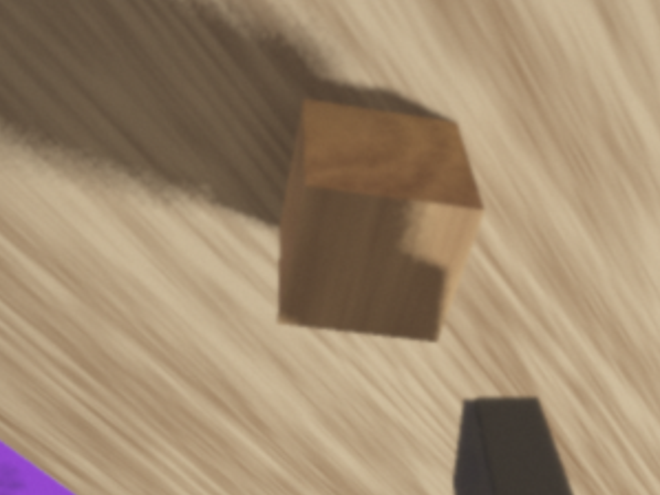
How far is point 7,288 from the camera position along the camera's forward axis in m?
0.138

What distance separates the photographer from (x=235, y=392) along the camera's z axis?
154mm

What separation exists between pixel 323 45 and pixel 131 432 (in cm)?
8.4

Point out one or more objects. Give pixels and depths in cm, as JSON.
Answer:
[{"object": "cube", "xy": [376, 222], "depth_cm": 10.5}]

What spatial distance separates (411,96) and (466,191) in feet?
0.064

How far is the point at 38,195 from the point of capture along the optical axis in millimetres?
127

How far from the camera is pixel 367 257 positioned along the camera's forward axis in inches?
4.26

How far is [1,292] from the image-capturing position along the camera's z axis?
138 mm

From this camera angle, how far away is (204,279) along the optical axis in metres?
0.138

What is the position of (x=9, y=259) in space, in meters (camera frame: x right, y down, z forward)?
(-0.050, 0.002, 0.134)

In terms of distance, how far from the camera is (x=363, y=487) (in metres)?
0.171

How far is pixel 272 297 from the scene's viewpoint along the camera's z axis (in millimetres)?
141

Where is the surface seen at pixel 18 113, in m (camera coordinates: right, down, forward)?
(-0.043, -0.019, 0.119)
